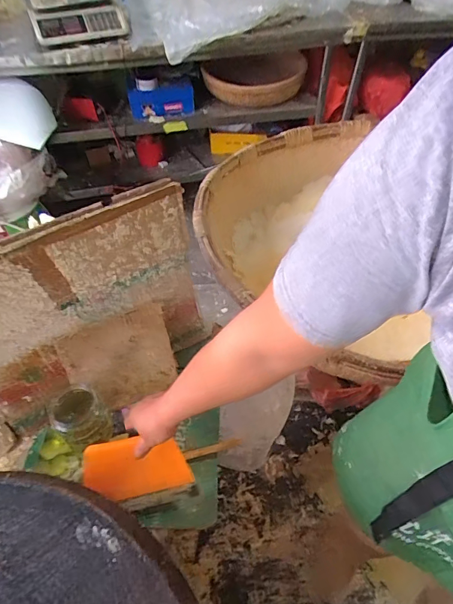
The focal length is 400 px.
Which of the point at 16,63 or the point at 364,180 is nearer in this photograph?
the point at 364,180

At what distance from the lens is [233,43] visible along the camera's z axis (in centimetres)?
151.9

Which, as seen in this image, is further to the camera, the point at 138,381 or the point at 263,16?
the point at 263,16

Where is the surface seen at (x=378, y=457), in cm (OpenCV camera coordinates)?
(22.3, 22.9, 59.0)

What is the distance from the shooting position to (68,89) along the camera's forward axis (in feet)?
4.97

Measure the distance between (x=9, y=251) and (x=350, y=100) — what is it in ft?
6.06

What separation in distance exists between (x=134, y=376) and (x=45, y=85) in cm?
119.7

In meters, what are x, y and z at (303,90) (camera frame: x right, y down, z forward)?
(0.357, -0.979, 1.860)

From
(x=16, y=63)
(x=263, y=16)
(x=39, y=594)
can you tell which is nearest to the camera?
(x=39, y=594)

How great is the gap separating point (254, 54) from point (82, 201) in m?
1.11

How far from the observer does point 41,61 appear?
53.17 inches

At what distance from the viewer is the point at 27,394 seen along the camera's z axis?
0.76 meters

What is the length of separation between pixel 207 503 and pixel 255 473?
562 mm

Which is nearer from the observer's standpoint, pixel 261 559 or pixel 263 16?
pixel 261 559

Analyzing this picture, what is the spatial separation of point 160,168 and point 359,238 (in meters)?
2.00

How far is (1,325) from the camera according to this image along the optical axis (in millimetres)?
649

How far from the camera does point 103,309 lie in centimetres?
74.2

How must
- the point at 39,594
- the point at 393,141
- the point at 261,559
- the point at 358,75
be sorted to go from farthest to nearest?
the point at 358,75, the point at 261,559, the point at 39,594, the point at 393,141

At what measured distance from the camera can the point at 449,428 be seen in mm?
303

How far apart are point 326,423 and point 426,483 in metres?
0.91

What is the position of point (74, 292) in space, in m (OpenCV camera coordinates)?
(-0.259, -0.017, 0.685)

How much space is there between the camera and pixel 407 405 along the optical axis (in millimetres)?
512

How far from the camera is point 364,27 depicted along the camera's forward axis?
5.282 ft
